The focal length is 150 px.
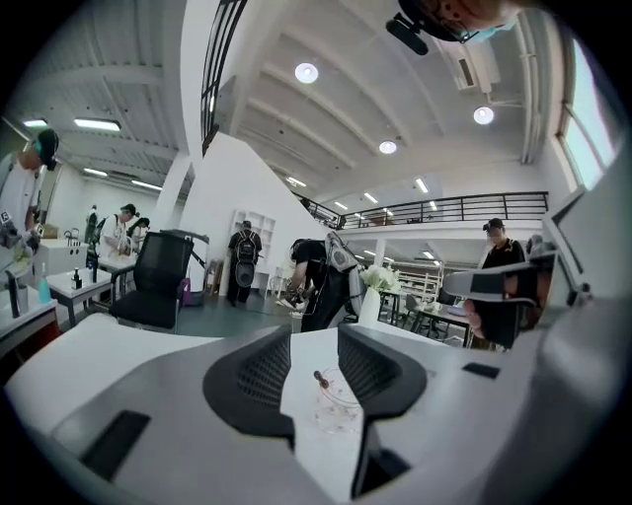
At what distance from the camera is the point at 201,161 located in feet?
8.998

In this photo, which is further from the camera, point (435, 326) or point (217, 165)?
point (217, 165)

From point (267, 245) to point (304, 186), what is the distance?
23.612ft

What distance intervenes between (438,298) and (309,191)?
951.5 cm

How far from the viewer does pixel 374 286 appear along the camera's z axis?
56.7cm

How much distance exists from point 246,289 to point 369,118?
6770mm

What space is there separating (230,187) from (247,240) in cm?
155.3

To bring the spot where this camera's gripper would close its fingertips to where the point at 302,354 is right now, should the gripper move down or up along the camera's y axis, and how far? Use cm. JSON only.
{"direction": "down", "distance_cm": 25.1}

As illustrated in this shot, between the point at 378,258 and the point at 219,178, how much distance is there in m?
5.623

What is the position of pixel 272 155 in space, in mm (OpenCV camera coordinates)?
(-2331, -5258, 7074)

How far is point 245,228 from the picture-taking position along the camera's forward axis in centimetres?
300.9

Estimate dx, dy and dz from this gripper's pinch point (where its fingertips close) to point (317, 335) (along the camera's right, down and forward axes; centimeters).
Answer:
(0.0, 26.2, 40.9)

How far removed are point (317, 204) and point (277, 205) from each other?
11.286 feet

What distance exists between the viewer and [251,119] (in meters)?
4.779

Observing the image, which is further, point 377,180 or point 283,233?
point 377,180

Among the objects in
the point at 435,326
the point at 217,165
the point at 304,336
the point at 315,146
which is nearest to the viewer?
the point at 304,336

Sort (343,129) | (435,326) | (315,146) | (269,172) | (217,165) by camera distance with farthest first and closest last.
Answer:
1. (315,146)
2. (343,129)
3. (269,172)
4. (217,165)
5. (435,326)

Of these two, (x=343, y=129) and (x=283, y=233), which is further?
(x=343, y=129)

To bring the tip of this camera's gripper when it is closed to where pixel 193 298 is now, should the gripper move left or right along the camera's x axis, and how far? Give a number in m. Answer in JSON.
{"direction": "left", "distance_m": 1.837}

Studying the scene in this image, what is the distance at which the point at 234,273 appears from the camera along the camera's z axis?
264.3 cm

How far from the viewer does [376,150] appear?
564.6 cm

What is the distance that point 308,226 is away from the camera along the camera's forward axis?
14.876 ft

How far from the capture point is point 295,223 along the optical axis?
4226 mm

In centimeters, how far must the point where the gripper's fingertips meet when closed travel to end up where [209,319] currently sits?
238.6

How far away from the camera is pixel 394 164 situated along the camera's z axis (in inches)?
217.92

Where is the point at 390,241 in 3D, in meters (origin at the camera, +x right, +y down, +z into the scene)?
(2.998, -0.447, 5.567)

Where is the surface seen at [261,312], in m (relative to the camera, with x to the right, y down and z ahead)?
(-0.986, 1.097, 2.532)
